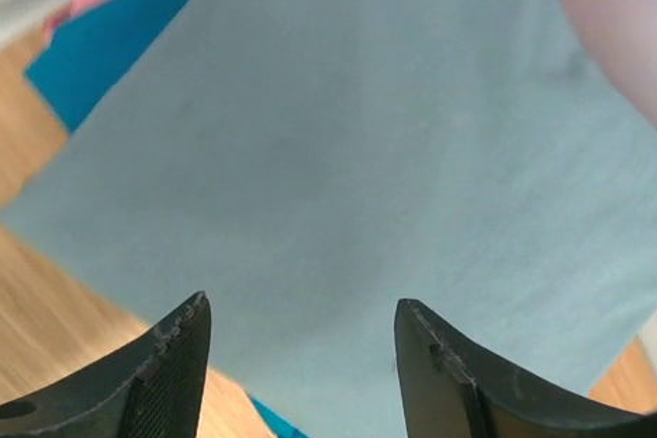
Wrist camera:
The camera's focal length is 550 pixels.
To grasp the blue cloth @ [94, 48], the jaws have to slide left.
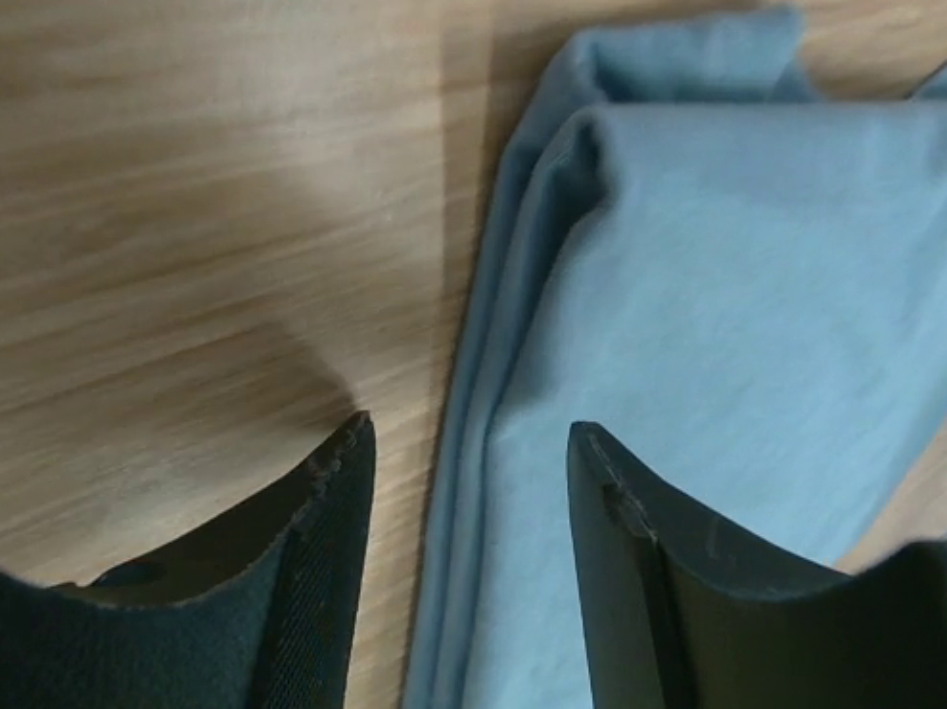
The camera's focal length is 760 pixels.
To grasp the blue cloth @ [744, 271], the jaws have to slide right.
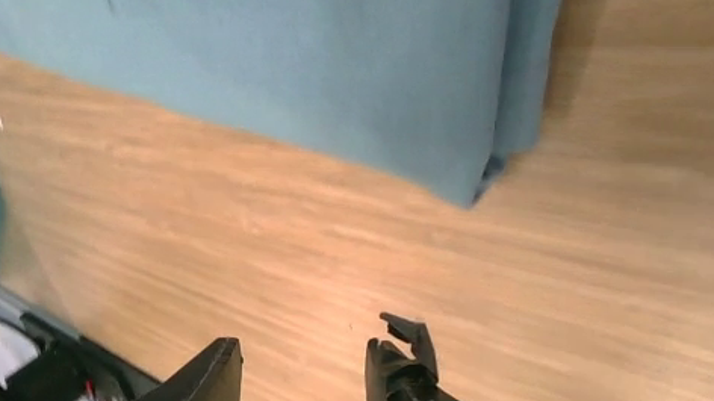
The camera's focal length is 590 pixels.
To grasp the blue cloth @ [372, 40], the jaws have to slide right.
